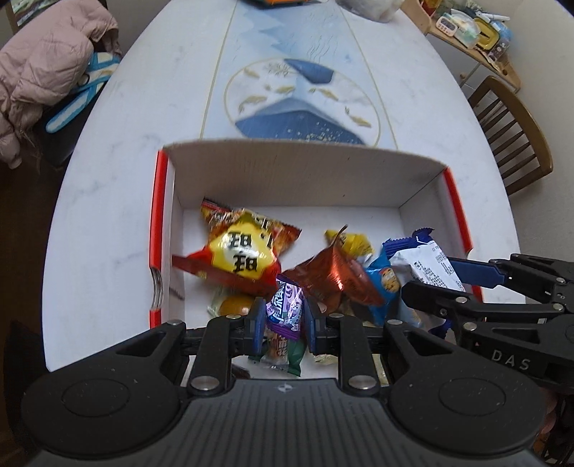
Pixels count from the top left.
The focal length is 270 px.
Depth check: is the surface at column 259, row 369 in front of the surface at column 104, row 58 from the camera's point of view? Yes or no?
yes
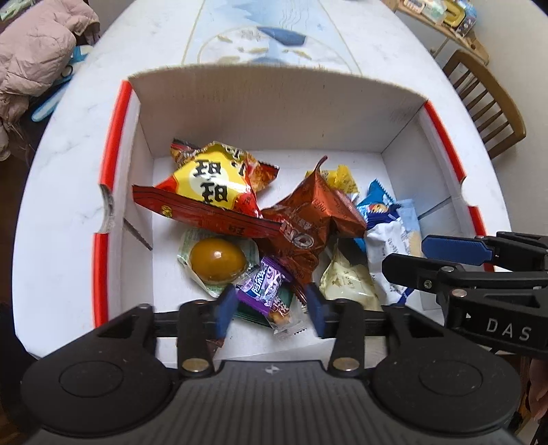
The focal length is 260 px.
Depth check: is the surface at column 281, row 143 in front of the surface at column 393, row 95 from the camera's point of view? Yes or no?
no
